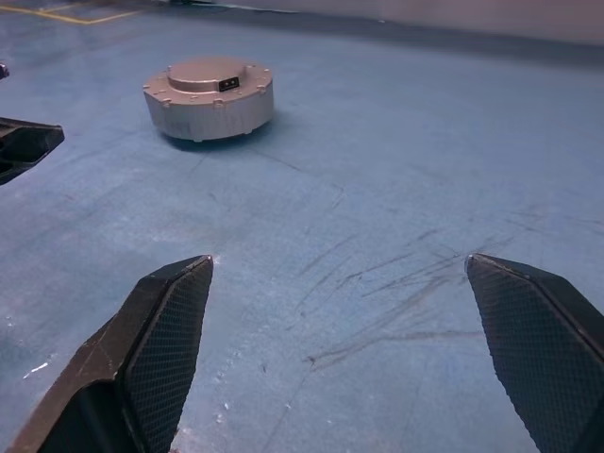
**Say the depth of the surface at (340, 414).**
13.0 centimeters

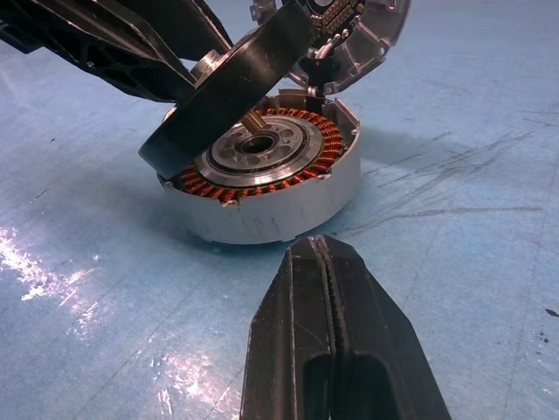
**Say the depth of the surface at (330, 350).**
6.0 centimeters

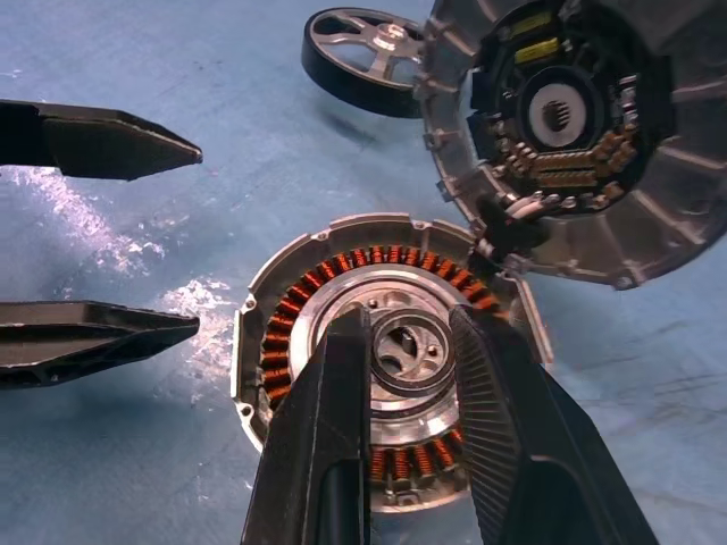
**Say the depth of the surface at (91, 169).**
17.3 centimeters

